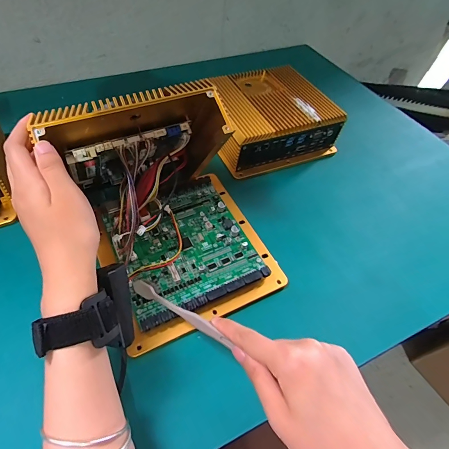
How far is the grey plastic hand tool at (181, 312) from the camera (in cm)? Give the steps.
Edge pixels: (131, 282), (234, 345)
Real size across the view ≈ 11.4 cm
Size in the image = sqrt((234 - 131)^2 + (345 - 282)^2) = 121 px
Focal length ≈ 320 px
Depth = focal length * real size / size in the image = 320 * 11.4 / 121 = 30.1 cm
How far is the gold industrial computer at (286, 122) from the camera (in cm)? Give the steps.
Edge pixels: (224, 143), (345, 123)
Real size across the view ≈ 19.7 cm
Size in the image = sqrt((345 - 224)^2 + (143 - 123)^2) = 123 px
Depth = focal length * real size / size in the image = 320 * 19.7 / 123 = 51.3 cm
